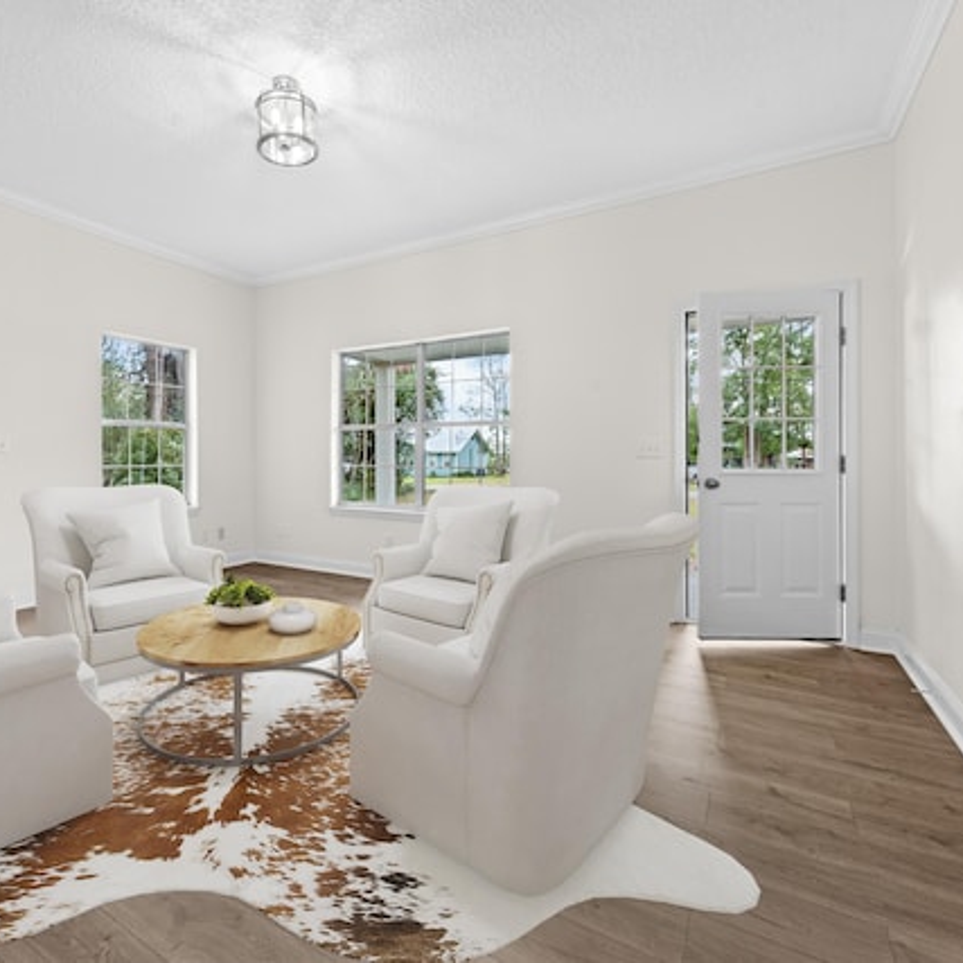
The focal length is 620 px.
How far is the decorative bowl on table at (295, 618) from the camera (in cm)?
249.8
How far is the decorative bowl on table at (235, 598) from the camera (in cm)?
257.7
